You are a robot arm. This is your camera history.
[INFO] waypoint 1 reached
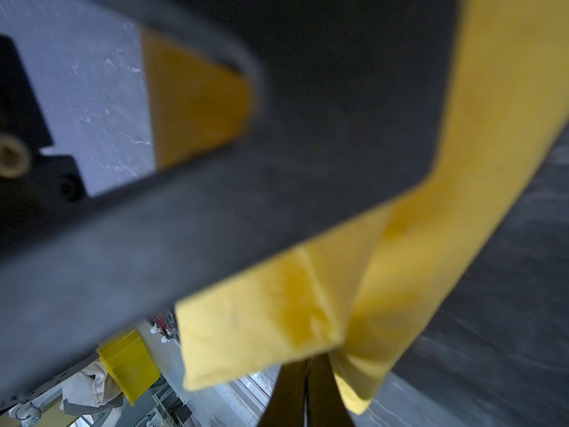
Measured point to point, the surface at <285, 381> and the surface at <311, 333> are 0.014m apart.
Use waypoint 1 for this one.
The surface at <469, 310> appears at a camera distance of 0.058m.
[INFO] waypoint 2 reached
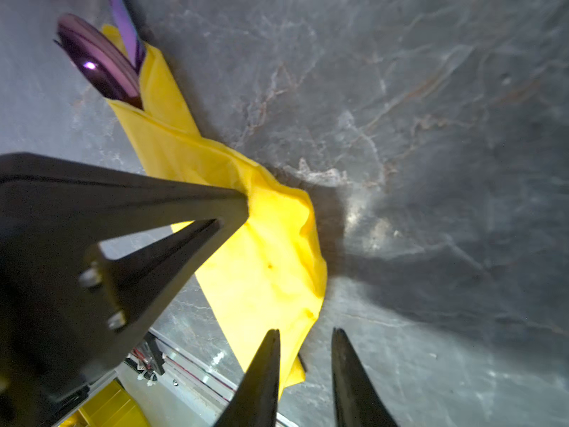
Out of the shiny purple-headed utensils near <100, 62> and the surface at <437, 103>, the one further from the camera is the shiny purple-headed utensils near <100, 62>.
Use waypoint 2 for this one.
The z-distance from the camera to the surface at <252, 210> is 0.122m.
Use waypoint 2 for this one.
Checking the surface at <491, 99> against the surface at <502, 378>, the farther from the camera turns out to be the surface at <502, 378>.
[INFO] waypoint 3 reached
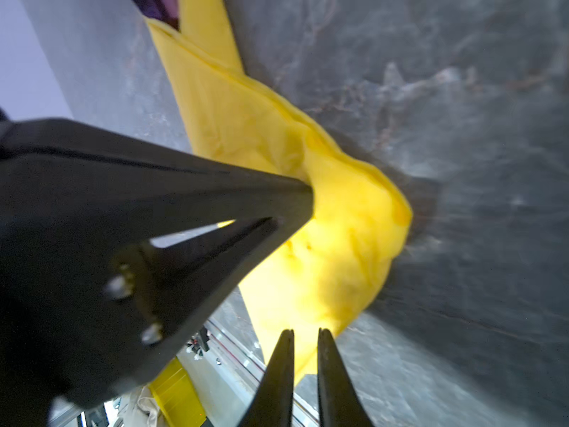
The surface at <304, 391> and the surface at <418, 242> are 0.160m apart.
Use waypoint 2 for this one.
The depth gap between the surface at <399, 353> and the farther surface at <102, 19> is 0.034m.
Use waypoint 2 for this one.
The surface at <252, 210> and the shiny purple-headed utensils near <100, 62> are 0.096m apart.
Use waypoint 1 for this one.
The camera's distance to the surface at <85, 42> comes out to 0.150m.
